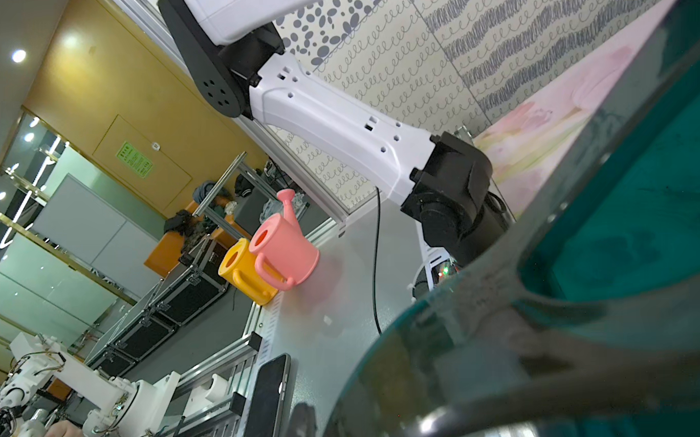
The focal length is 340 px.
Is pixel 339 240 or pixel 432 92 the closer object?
pixel 432 92

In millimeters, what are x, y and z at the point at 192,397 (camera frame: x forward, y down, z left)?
(736, 374, 354)

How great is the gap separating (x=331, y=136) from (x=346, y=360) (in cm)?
30.4

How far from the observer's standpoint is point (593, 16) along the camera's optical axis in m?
0.562

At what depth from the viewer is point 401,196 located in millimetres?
349

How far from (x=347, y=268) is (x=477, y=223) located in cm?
31.4

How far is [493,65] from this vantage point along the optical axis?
1.973ft

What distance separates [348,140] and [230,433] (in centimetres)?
52.1

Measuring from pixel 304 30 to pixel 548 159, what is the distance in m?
0.412

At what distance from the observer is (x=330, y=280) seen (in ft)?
2.159

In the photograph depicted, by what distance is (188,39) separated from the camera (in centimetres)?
31.3

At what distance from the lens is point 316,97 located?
0.347 metres

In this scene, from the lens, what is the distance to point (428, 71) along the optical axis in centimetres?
60.7

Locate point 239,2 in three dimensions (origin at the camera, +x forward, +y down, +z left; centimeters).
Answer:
(27.7, -16.5, 9.1)

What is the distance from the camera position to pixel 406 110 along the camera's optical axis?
2.119 feet

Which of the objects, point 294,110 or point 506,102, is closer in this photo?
point 294,110

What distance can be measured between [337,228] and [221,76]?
476 millimetres

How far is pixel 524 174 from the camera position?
48.0cm

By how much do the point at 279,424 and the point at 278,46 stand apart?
47.7 centimetres

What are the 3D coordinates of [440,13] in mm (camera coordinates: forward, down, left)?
(558, -301, -140)

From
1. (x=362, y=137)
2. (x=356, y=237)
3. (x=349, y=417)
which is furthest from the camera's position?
(x=356, y=237)

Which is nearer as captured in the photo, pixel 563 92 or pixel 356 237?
pixel 563 92

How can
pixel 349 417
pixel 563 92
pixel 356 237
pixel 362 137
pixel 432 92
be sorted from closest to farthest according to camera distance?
pixel 349 417, pixel 362 137, pixel 563 92, pixel 432 92, pixel 356 237
